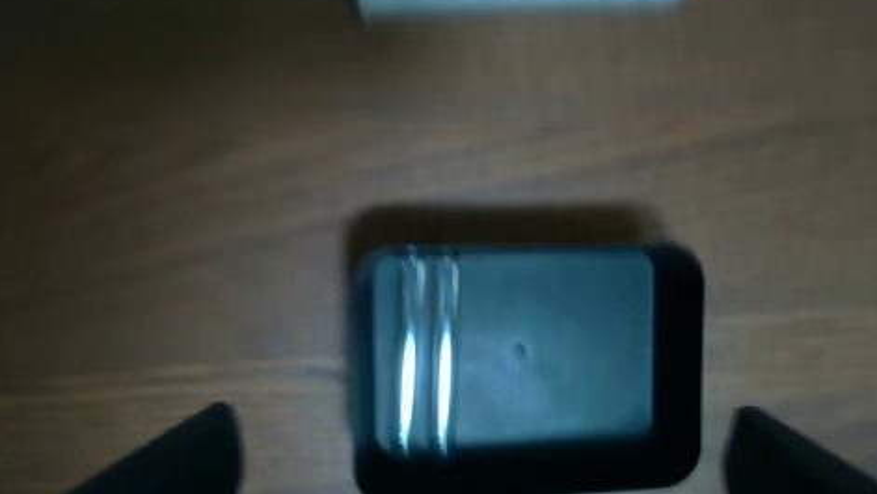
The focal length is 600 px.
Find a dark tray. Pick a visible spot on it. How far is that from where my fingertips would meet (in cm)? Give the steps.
Where the fingertips would meet: at (481, 443), depth: about 9.7 cm
Dark tray: at (526, 345), depth: about 35.1 cm
Forward = object depth - fingertip depth = 35.1 - 9.7 = 25.4 cm
Right of the fingertips: about 2.6 cm
Down from the fingertips: about 3.7 cm
Distance = sqrt(forward^2 + right^2 + down^2) = sqrt(25.4^2 + 2.6^2 + 3.7^2) = 25.8 cm
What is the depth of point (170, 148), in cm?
32.1
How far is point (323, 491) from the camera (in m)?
0.34
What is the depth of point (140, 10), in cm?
31.5
